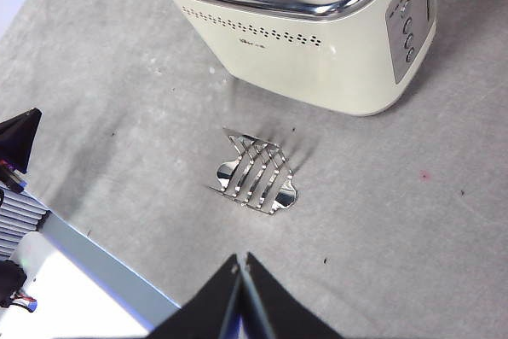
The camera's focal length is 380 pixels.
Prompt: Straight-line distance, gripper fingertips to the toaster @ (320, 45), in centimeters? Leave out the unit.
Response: 26.0

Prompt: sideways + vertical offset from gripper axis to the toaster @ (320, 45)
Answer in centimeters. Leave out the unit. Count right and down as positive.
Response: 6.6, -6.7

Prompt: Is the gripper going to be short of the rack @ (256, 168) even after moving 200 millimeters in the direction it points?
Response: yes

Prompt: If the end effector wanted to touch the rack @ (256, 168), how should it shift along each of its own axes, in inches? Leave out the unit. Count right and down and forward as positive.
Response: 0.7, 3.1, 13.9

